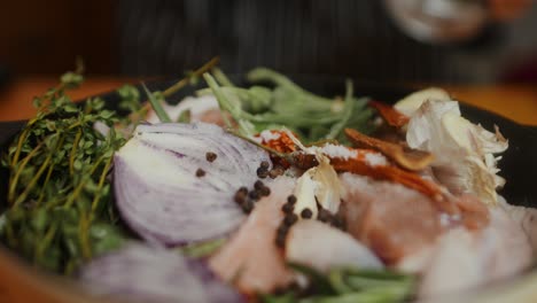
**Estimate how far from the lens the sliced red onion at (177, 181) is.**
~420 mm

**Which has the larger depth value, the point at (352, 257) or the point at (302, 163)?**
the point at (302, 163)

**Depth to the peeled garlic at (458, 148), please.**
~442 mm

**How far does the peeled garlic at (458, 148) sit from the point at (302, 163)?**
~73 mm

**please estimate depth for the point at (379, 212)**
~403 mm

